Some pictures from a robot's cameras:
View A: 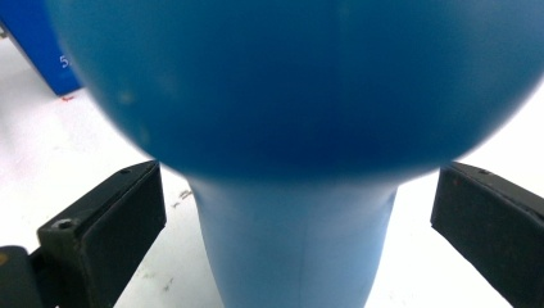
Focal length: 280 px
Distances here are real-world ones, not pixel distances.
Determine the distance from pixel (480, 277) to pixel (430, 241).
2.7 cm.

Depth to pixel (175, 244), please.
16.4 cm.

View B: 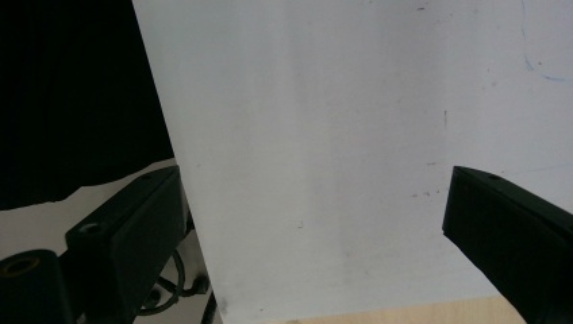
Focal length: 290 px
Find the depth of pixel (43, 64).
32.9 cm.

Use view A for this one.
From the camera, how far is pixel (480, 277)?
14.3 cm.

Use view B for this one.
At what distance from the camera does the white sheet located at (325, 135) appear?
25.2 cm.

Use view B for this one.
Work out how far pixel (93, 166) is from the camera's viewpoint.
37.0 cm.

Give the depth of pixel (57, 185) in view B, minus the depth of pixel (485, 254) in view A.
29.3 cm.

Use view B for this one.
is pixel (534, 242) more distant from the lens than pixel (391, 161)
No.

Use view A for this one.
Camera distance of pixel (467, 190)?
7.9 cm.

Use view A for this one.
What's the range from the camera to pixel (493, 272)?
7.2 cm.

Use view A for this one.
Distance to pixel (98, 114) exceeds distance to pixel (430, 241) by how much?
9.8 cm.

